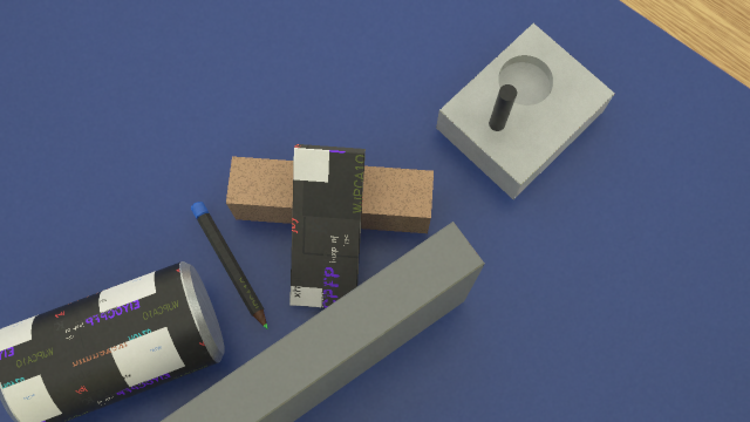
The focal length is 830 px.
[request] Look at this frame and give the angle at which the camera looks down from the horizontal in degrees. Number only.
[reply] 74
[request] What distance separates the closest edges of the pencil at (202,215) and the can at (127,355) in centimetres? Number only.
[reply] 2
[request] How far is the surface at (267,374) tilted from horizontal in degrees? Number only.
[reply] 0
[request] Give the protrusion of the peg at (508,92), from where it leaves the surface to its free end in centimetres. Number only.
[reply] 5
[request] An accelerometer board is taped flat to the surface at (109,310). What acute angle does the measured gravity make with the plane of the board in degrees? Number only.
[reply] 66
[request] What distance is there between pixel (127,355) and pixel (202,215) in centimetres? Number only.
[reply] 12
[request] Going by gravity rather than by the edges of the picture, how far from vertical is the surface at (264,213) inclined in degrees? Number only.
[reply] 0
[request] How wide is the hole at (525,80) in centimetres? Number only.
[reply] 4
